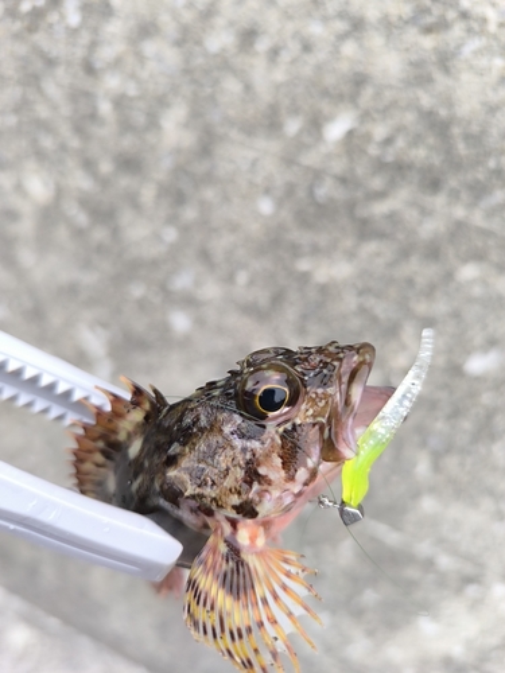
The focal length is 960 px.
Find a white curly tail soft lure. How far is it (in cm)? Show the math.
Location: (380, 435)
Opposite edges: (340, 513), (434, 333)
Apparent size = sqrt((434 - 340)^2 + (513 - 333)^2) = 203 px
Actual size: about 4.2 cm
Distance = focal length * actual size / apparent size = 960 * 4.2 / 203 = 19.9 cm
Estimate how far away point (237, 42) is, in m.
0.27
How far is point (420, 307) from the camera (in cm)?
27.0
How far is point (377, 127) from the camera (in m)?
0.26
